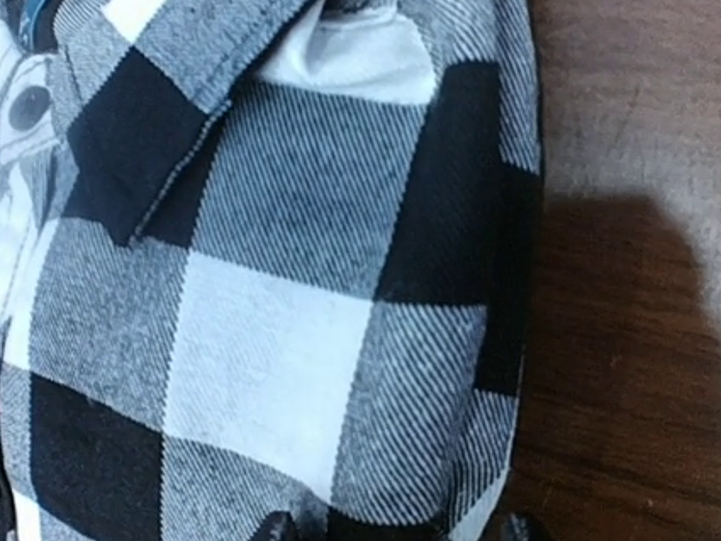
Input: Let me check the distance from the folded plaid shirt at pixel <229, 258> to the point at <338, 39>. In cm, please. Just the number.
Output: 4.4
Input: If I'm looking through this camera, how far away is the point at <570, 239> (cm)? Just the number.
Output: 10.6
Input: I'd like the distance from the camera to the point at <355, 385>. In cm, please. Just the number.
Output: 8.8
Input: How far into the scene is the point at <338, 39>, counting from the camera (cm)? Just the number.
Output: 9.8
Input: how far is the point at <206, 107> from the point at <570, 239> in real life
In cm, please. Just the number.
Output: 7.3
